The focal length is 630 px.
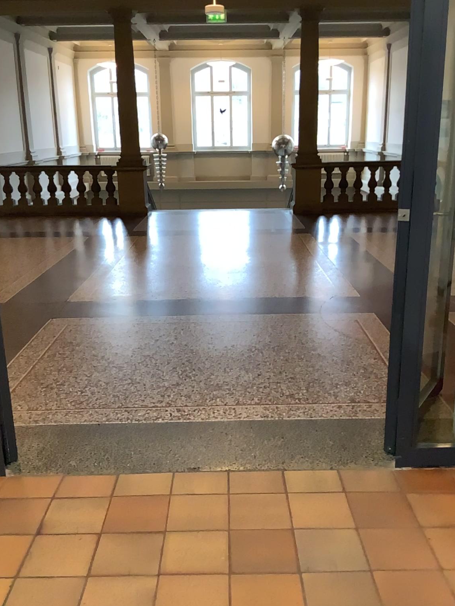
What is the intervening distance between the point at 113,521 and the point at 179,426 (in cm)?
89

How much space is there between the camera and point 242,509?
2.64 m

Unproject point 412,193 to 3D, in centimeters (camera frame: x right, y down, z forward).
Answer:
(77, -46, 263)

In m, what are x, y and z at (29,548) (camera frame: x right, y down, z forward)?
(-0.75, 0.93, 2.40)

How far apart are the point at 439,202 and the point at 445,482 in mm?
1240

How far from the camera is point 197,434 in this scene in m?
3.30

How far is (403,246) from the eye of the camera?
9.01ft

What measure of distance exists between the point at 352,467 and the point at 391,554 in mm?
634

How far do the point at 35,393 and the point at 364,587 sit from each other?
2.39 m

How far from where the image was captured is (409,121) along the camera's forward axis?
2587 millimetres

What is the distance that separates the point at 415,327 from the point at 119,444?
1.56 metres

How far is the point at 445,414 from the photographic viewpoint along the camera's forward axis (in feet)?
10.6

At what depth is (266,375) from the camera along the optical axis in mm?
4085

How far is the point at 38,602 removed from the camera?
2.13m

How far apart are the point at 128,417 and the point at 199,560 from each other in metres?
1.30

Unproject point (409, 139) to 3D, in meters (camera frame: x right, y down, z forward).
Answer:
(0.75, -0.68, 2.62)

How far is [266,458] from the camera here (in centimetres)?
304

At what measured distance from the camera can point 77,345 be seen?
4663 mm
